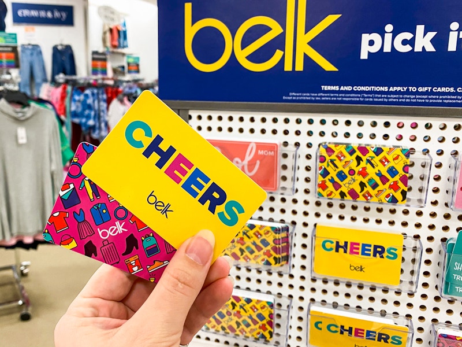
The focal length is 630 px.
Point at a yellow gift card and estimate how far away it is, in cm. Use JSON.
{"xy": [172, 176], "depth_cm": 33.1}
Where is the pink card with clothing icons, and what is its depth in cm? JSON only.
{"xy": [103, 225], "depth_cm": 33.8}
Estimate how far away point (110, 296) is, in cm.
37.4
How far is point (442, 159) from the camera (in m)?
0.384
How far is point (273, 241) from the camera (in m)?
0.424
